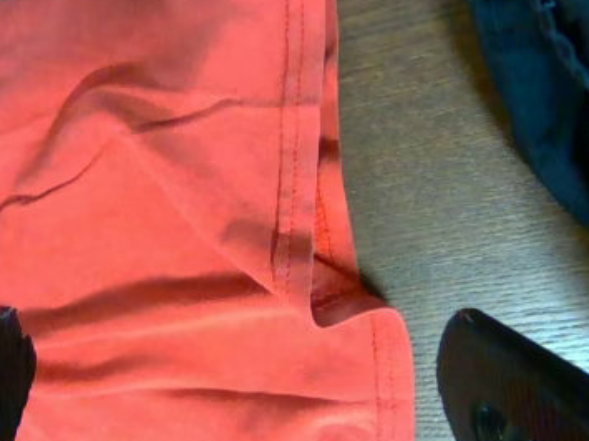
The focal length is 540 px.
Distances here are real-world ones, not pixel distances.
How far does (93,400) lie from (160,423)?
0.103 feet

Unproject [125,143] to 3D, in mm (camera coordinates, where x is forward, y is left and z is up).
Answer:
(211, 69, 31)

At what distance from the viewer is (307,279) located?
211mm

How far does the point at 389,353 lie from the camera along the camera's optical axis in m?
0.221

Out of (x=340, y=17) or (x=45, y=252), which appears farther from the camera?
(x=45, y=252)

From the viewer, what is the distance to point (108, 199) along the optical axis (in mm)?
216

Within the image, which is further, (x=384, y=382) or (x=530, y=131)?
(x=384, y=382)

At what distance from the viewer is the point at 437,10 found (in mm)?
199

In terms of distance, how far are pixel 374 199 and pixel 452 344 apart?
11.8cm

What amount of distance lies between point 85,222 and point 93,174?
0.069 feet

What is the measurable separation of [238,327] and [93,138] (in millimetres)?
98

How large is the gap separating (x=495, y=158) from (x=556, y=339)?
0.240ft

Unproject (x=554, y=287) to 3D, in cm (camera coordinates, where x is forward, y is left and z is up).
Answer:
(21.5, -9.7, -2.5)

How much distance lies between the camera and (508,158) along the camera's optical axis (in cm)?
20.7

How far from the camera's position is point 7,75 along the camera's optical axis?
20.9 centimetres

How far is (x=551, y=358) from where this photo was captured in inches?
3.13

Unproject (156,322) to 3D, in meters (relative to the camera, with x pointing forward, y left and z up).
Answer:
(0.224, 0.058, -0.043)

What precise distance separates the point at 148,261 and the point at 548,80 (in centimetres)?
15.8

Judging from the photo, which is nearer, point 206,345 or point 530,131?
point 530,131

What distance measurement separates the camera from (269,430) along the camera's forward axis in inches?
9.06

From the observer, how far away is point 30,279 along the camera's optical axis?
0.736 ft
